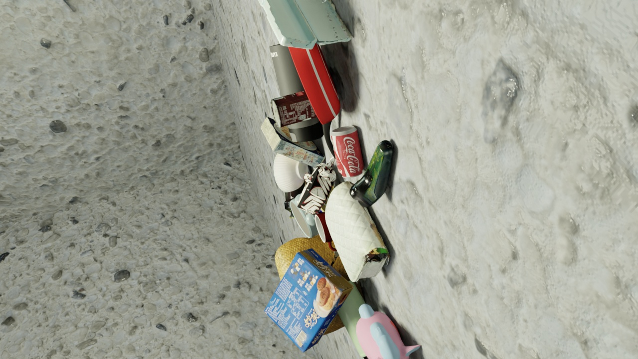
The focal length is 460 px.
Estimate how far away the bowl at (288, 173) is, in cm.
125.6
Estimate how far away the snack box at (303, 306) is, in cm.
116.1
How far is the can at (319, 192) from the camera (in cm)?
124.8
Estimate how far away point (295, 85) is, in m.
1.085
